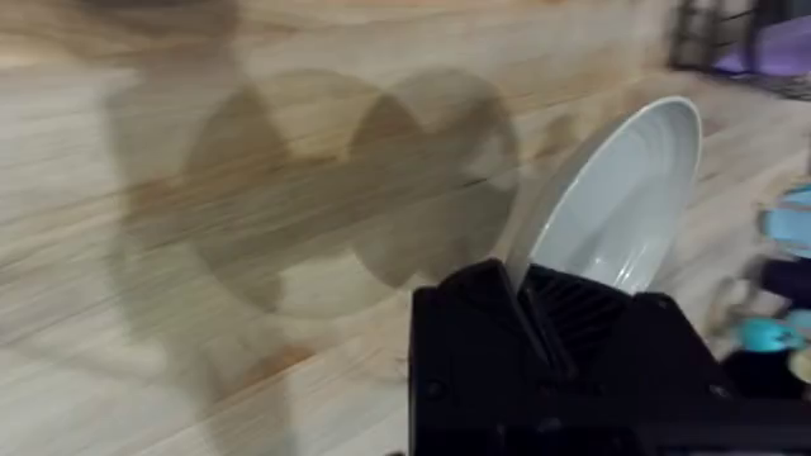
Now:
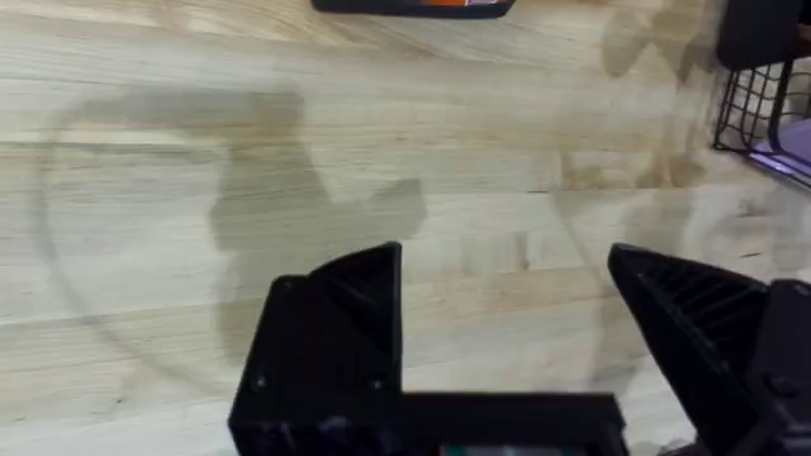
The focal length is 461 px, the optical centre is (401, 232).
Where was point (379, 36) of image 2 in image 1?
[200, 17]
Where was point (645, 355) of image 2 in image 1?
hidden
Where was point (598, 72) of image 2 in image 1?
[531, 2]
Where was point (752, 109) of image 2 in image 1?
[710, 9]
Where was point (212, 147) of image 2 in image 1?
out of view
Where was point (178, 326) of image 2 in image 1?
out of view
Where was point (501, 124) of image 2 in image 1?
[415, 108]
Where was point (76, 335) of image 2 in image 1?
out of view
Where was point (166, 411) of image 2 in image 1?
out of view
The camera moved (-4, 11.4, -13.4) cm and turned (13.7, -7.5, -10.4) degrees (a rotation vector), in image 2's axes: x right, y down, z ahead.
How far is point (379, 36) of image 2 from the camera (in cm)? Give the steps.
Same point in image 1: (200, 17)
Lens distortion: small
Without the rotation = (200, 17) rotated by (-13.7, 7.5, 10.4) degrees = (308, 122)
Disparity in y = 122 - 36 = 86 px
Pixels from centre = 122 - 232 = -110 px
Depth = (focal length · move down - pixels from centre · move ahead) / disparity = (461 · 11.4 - (-110) · (-13.4)) / 86 = (5255.4 - 1474) / 86 = 3781.4 / 86 = 44.0 cm
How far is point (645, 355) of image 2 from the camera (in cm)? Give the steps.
Same point in image 1: hidden, so can't triangulate
Estimated depth ≈ 62.1 cm
